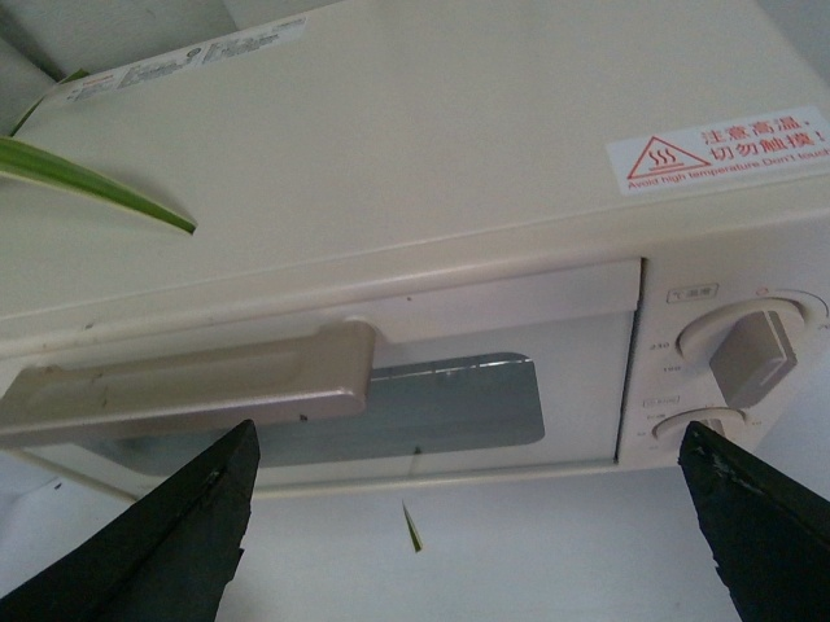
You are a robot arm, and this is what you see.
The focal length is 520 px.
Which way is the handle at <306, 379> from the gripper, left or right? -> Left.
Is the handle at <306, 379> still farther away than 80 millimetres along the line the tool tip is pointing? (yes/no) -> No.
